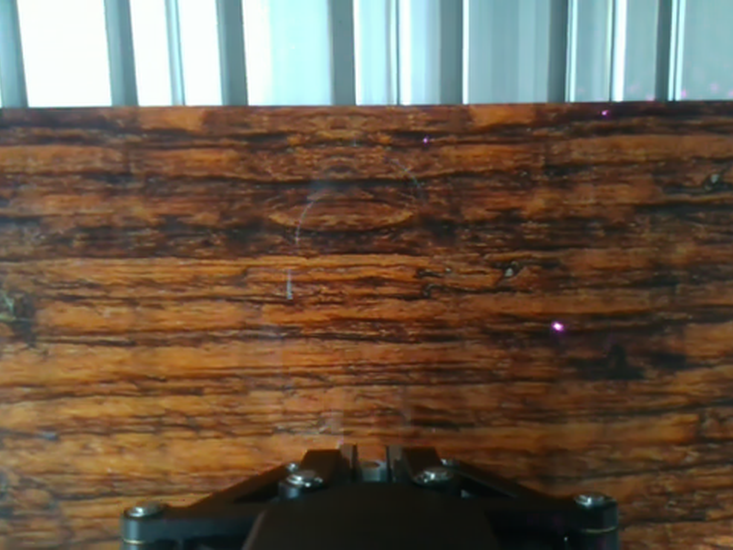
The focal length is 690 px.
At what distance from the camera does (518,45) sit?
255 millimetres

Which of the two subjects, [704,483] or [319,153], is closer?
[319,153]

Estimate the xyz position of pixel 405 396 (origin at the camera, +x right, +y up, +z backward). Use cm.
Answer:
(1.6, -4.9, -27.8)

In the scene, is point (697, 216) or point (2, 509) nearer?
point (697, 216)

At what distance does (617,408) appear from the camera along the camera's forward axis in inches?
10.98

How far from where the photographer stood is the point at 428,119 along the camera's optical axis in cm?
25.8

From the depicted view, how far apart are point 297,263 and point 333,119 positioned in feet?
0.185

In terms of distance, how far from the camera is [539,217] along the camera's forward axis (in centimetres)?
26.5

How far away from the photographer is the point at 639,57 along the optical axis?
256 mm

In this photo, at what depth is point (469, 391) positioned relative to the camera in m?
0.278

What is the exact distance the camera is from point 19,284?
0.881ft

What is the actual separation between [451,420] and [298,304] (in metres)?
0.078

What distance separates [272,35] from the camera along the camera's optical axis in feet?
0.834

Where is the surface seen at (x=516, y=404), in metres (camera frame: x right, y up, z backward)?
(0.061, -0.052, -0.279)

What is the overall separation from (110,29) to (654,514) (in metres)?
0.287

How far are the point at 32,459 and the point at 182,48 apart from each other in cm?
17.2

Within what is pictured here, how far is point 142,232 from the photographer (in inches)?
10.44

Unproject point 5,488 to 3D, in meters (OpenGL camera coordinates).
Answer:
(-0.145, -0.086, -0.284)

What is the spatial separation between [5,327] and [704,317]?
27.4 cm

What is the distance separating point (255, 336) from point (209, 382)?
26mm

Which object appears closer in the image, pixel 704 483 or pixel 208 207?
pixel 208 207
